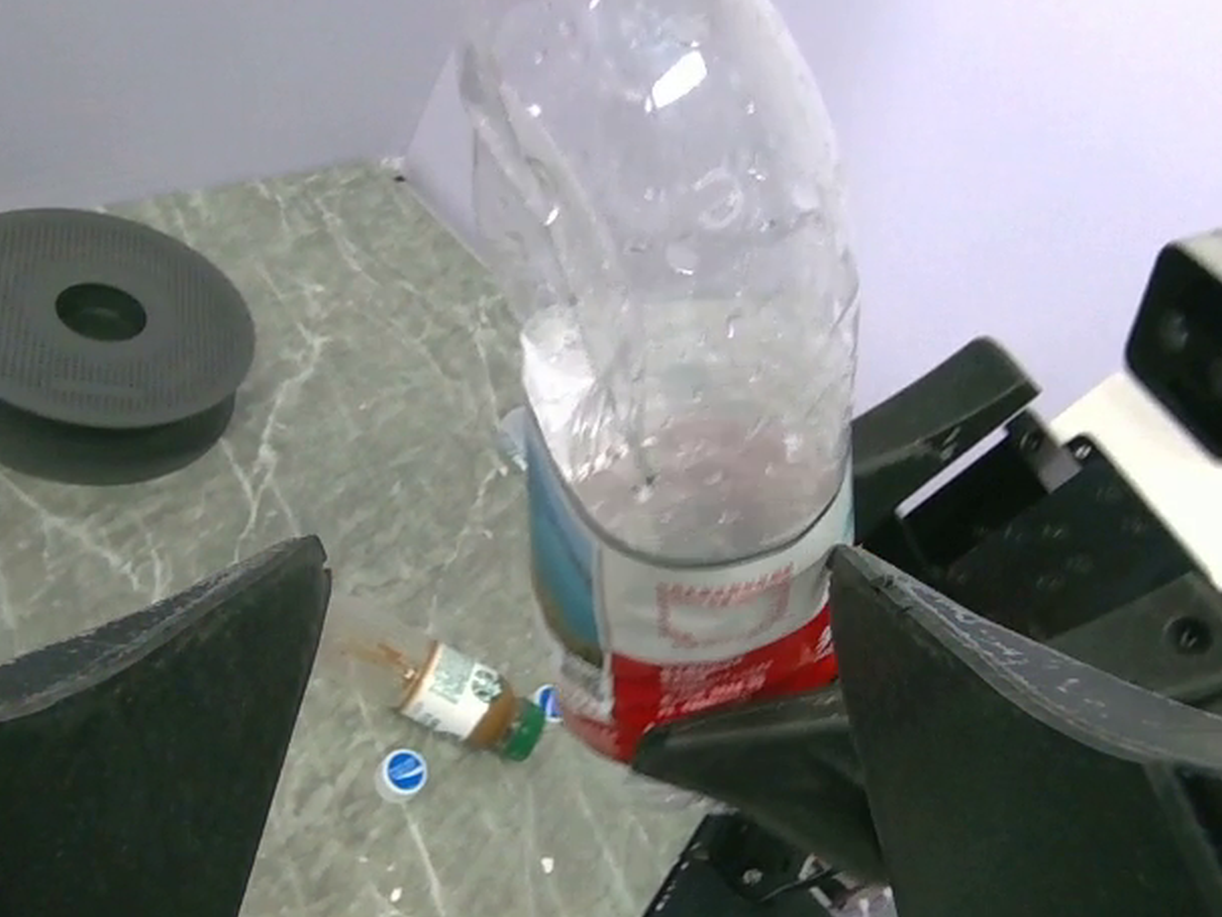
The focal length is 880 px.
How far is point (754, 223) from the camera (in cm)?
11.3
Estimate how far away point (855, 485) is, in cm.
22.2
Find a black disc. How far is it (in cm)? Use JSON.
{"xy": [85, 350], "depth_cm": 56.2}
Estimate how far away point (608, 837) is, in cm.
62.1
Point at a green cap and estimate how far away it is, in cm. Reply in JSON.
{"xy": [526, 730], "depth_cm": 59.9}
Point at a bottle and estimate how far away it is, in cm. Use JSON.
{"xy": [413, 673], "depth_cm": 59.8}
